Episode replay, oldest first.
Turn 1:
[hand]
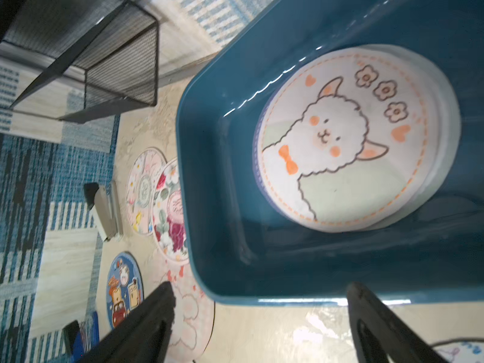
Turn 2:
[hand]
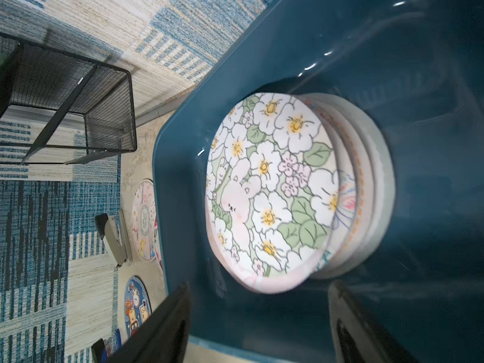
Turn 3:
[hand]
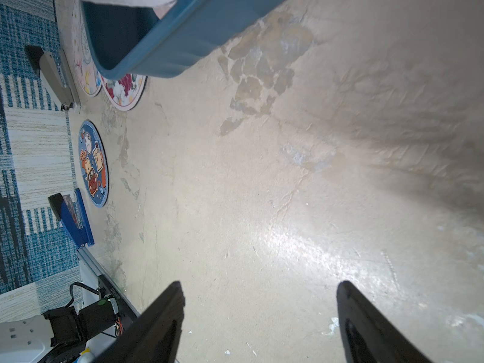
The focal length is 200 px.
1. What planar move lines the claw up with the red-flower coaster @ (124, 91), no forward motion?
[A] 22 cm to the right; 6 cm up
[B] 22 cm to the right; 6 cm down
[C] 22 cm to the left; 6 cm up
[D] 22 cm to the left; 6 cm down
[C] 22 cm to the left; 6 cm up
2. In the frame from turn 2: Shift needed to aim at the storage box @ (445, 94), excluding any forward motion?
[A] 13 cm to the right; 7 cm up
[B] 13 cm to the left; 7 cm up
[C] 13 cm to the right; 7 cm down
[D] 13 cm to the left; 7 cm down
[A] 13 cm to the right; 7 cm up
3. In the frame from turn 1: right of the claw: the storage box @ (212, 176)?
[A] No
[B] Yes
[A] No
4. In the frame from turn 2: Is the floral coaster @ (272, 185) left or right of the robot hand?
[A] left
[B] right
[B] right
